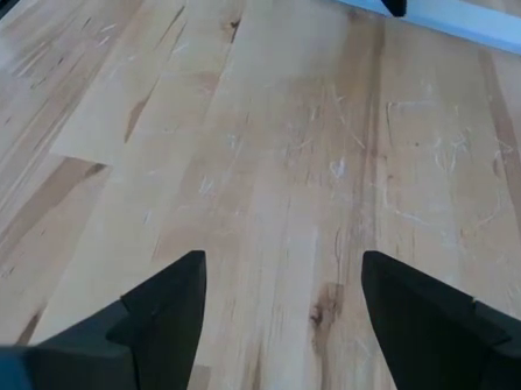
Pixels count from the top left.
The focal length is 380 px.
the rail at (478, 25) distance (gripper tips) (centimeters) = 38
